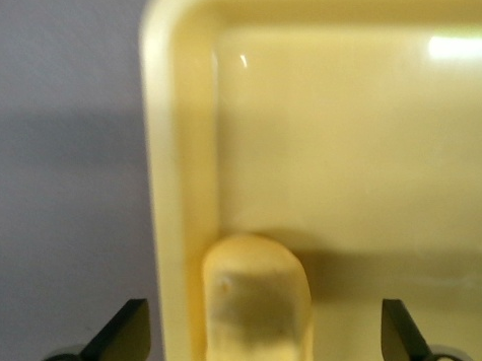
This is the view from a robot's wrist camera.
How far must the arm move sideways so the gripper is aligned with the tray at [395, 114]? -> About 6.3 centimetres right.
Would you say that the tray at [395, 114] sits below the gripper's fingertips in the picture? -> No.
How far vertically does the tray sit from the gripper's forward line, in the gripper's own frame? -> The tray is 9.1 centimetres up.
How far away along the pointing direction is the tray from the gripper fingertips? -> 4.4 centimetres in the pointing direction.
